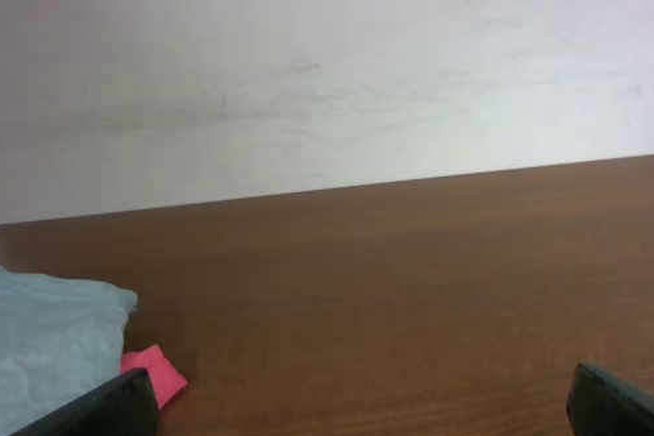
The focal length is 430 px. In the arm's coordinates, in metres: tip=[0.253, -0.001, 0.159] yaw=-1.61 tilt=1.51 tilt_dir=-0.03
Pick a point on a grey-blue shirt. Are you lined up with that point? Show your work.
Grey-blue shirt: pixel (9, 349)
Going straight down, the gripper lands: below the image
Offset right in the image ~ -0.233 m
Offset up in the image ~ 0.132 m
Image right, in the arm's axes = (cos(yaw), sin(yaw)) = (cos(-1.61), sin(-1.61)) = (-0.039, -0.999)
Image up, in the arm's axes = (-sin(yaw), cos(yaw)) = (0.999, -0.039)
Move = offset right * image right + offset up * image up = -0.233 * (-0.039, -0.999) + 0.132 * (0.999, -0.039) = (0.141, 0.228) m
New position = tip + move = (0.253, -0.001) + (0.141, 0.228) = (0.394, 0.227) m
Length of the move = sqrt(0.141**2 + 0.228**2) = 0.268 m
Lined up (within 0.02 m)? 0.268 >= 0.02, so no
